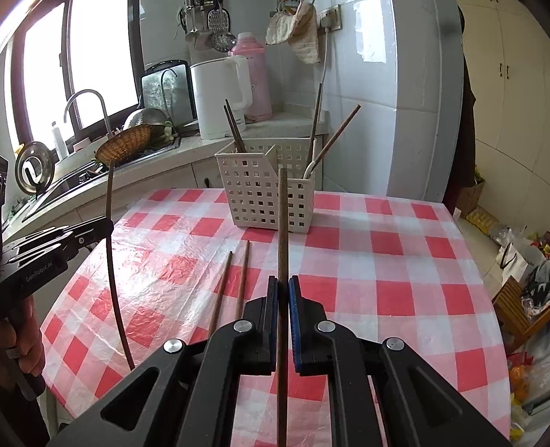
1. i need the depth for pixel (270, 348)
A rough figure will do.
Roughly 7 centimeters from the viewpoint.
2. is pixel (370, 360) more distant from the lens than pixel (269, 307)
Nope.
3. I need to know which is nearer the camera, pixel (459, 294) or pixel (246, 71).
Looks like pixel (459, 294).
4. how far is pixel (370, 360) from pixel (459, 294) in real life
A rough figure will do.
Somewhere around 30 centimeters.
